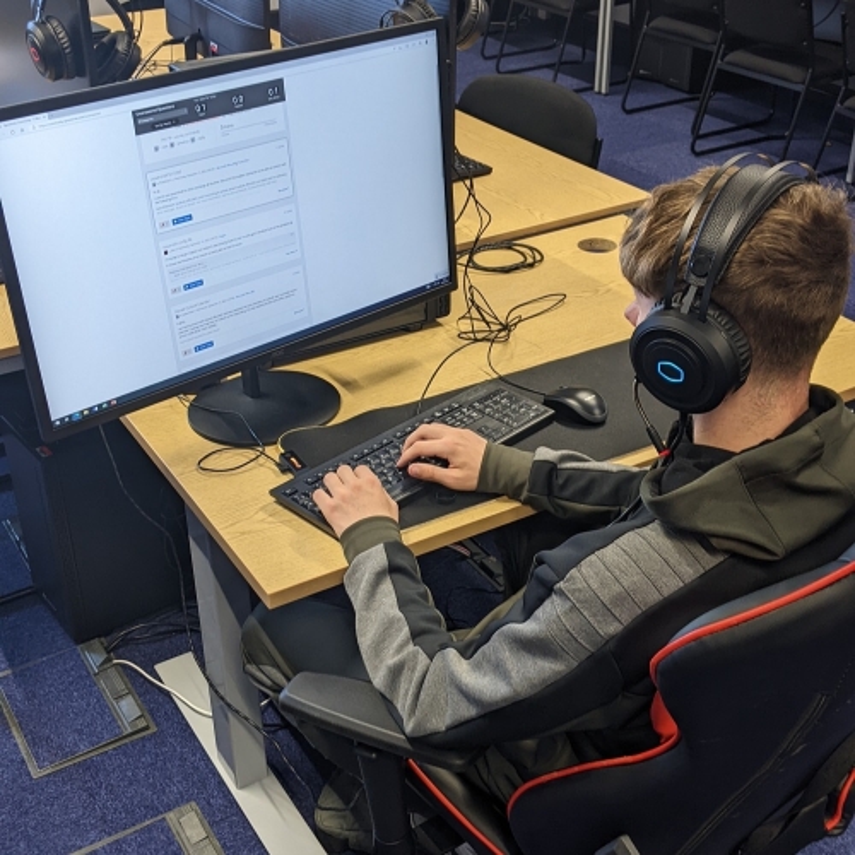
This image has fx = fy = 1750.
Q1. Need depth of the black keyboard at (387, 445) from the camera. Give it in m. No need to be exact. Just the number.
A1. 2.13

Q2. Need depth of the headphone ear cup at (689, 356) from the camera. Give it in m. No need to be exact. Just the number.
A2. 1.69

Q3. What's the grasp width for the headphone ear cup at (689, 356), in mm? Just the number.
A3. 108

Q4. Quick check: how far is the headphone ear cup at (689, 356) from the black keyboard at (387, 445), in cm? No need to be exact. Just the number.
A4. 54

